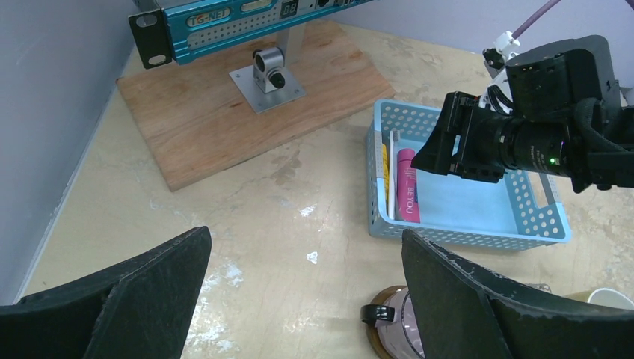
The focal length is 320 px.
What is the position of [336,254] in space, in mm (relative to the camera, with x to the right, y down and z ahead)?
(22, 107, 468)

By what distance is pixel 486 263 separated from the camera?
0.510 metres

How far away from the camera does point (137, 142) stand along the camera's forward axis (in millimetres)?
484

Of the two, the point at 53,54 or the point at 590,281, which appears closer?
the point at 53,54

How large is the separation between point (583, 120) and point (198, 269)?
0.306 metres

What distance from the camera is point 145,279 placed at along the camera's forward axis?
0.304ft

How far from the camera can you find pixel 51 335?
6.1 cm

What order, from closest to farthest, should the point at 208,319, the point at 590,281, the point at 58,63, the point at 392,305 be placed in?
1. the point at 392,305
2. the point at 208,319
3. the point at 58,63
4. the point at 590,281

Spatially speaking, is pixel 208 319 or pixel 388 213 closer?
pixel 208 319

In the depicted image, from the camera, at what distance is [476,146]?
373 millimetres

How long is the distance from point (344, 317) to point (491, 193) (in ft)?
1.140

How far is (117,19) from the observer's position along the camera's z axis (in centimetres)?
54.7

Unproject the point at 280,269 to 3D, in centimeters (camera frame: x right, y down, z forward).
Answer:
(-5.6, 12.2, 44.2)

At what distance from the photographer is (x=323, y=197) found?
1.657 ft

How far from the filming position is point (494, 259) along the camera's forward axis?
1.692 feet

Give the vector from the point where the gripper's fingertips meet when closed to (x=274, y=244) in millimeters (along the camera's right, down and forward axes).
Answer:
(-59, 65, 308)

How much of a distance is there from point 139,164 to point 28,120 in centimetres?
13.1

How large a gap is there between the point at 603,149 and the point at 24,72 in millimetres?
595

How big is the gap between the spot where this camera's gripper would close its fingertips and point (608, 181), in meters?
0.263

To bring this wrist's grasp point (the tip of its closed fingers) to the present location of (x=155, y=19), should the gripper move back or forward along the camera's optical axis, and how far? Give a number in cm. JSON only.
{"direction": "forward", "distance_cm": 4.8}

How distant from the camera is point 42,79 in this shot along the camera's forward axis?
403 millimetres

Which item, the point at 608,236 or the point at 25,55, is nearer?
the point at 25,55

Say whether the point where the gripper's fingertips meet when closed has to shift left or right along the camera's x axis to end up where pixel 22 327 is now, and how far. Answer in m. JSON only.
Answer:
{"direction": "left", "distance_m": 0.044}

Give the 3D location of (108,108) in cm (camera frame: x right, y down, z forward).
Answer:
(-33.5, -11.3, 50.2)

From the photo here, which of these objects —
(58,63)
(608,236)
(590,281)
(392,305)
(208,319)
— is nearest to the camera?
(392,305)

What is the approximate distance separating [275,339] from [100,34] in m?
0.530

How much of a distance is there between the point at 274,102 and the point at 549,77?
396 millimetres
